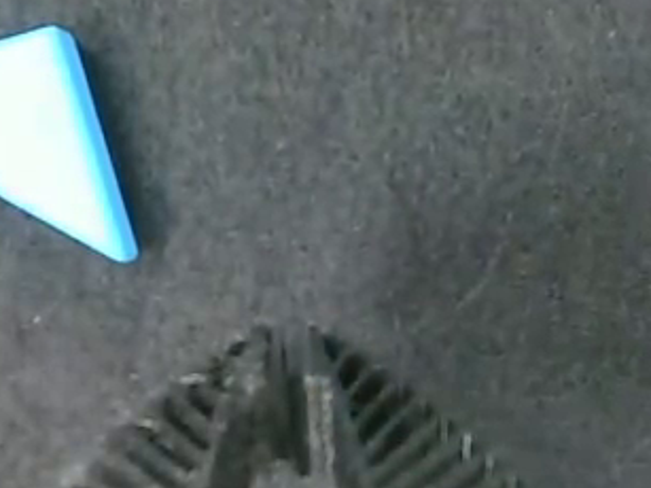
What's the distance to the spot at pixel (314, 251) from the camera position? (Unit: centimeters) 14.5
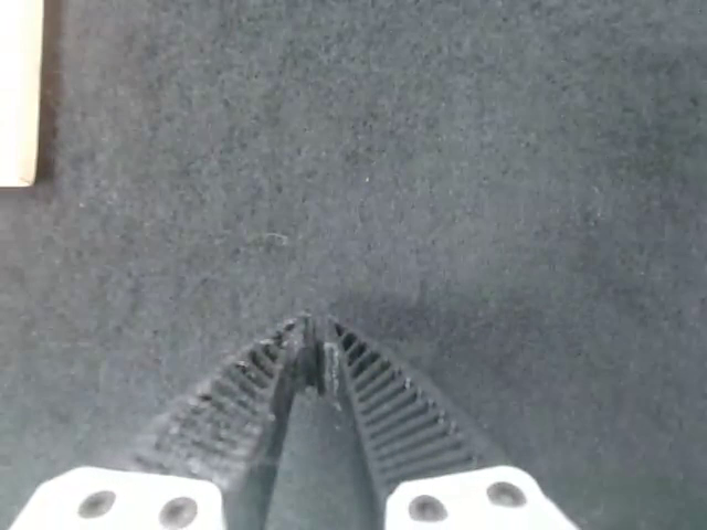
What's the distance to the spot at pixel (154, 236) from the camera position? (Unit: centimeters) 13.5
